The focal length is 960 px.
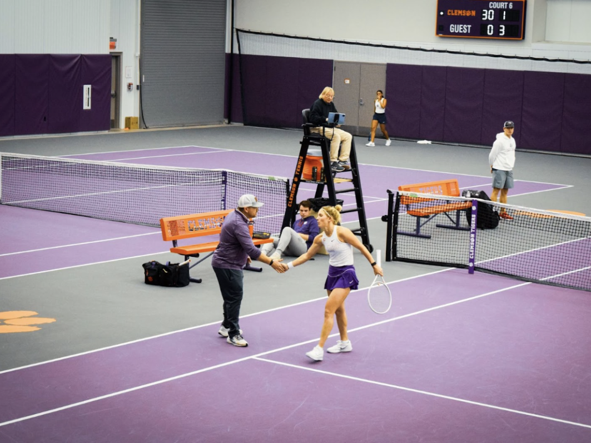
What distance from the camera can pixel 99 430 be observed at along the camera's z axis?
8.58m

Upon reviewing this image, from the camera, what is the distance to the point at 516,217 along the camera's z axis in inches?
812

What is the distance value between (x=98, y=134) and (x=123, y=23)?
4.34 metres

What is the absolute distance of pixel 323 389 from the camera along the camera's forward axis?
9873 millimetres

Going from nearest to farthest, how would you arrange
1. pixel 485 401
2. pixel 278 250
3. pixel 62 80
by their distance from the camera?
1. pixel 485 401
2. pixel 278 250
3. pixel 62 80

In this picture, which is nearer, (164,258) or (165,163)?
(164,258)

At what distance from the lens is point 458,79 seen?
116 feet

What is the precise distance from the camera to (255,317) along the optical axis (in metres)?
12.5

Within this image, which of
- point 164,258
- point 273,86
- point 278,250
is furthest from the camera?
point 273,86

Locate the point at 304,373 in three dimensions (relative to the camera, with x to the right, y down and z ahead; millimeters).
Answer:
(102, 1644, 10367)

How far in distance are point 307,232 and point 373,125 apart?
19.0 m

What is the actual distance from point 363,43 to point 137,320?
26999 mm

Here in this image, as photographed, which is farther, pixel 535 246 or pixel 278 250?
pixel 535 246

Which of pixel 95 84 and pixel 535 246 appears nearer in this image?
pixel 535 246

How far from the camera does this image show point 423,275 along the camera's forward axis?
49.8ft

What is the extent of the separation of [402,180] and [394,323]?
1347cm

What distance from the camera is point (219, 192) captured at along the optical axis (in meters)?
22.8

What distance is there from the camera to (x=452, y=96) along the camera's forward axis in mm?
35618

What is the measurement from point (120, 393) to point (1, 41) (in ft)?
79.6

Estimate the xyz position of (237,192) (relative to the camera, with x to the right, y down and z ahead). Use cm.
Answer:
(-137, -68, 2253)

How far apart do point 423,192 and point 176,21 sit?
21.1m

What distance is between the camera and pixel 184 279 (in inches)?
554

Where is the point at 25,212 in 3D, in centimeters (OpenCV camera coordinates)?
(-552, -19, 1966)
